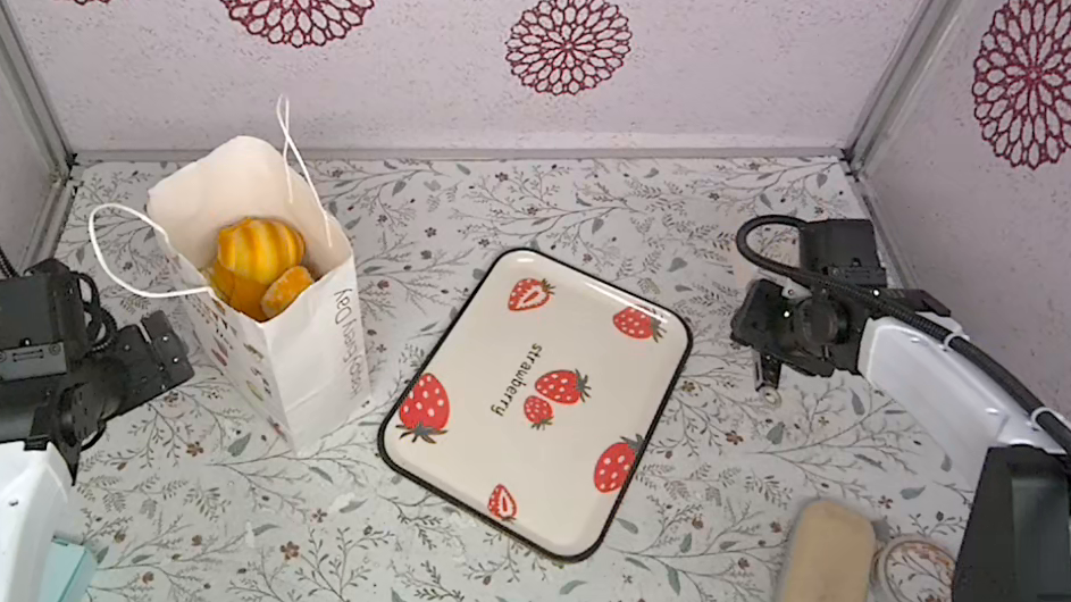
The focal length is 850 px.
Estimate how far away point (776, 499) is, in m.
0.92
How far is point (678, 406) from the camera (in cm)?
98.7
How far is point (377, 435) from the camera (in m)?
0.95
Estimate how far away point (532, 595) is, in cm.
85.1
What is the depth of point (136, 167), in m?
1.23
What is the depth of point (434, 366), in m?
1.01
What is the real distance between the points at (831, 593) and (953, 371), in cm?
35.5
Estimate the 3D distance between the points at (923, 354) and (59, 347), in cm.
60.8
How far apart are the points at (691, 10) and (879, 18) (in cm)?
25.4
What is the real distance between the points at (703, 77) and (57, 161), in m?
0.95
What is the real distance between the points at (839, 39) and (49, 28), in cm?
105.4
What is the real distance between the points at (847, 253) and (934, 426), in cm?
20.0
